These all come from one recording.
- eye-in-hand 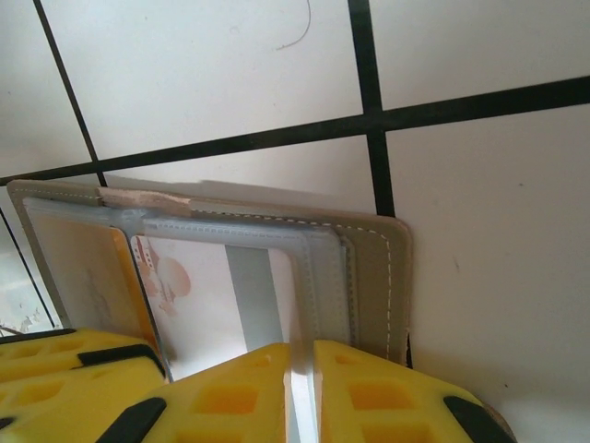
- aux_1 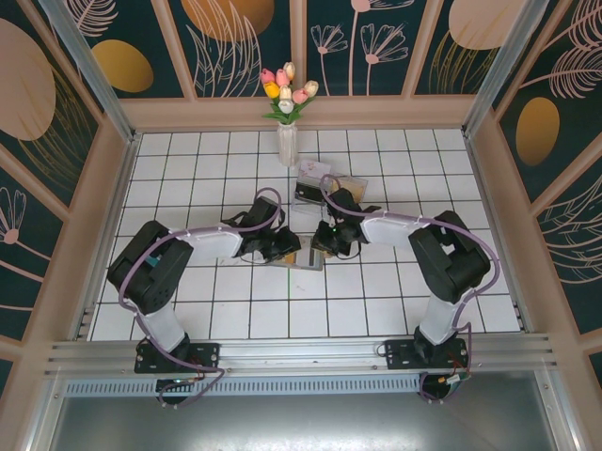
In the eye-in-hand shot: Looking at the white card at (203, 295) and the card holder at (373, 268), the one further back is the white card.
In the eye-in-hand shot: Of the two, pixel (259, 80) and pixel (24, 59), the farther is pixel (24, 59).
